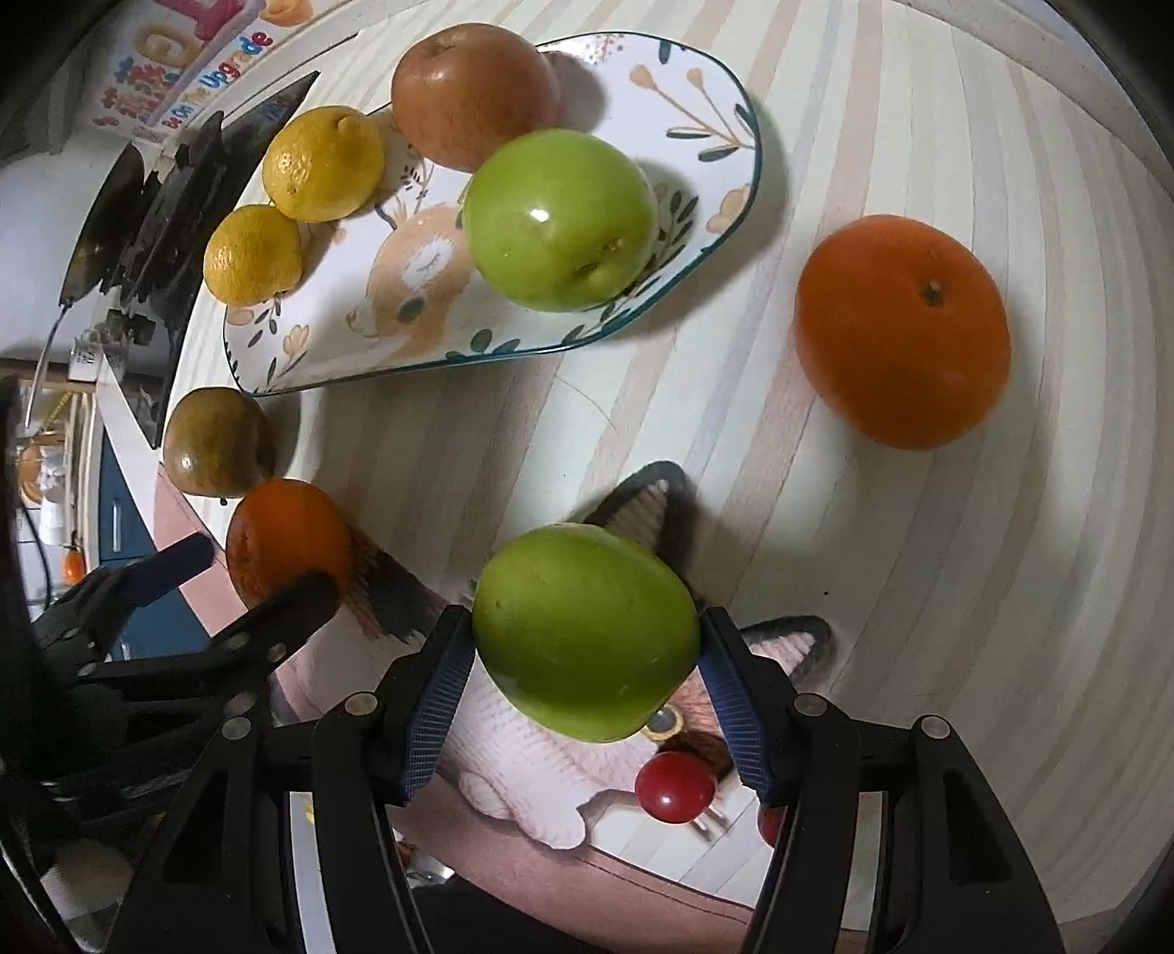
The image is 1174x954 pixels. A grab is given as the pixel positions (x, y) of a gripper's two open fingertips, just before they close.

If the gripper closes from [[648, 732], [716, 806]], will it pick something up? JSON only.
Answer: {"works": true}

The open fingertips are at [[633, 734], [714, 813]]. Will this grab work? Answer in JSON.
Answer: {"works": true}

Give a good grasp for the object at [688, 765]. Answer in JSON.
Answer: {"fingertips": [[610, 759], [748, 786]]}

